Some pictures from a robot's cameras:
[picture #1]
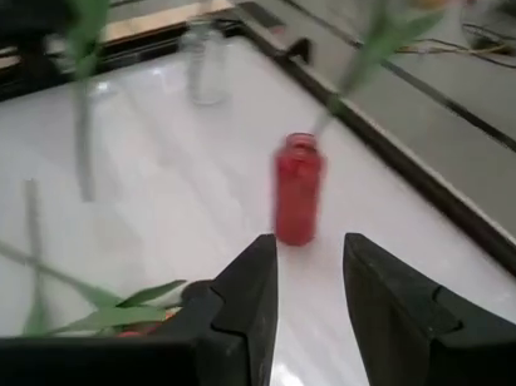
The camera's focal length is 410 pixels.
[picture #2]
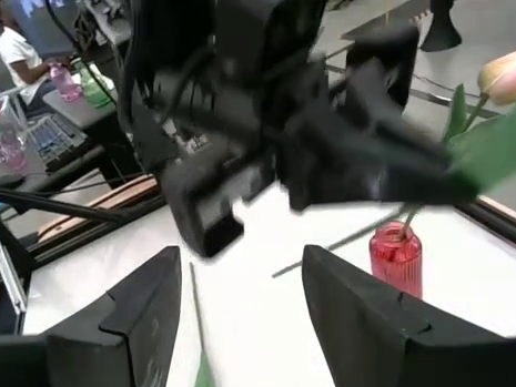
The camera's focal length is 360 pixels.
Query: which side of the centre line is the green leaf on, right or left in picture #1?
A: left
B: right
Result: A
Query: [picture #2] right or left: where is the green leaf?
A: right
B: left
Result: A
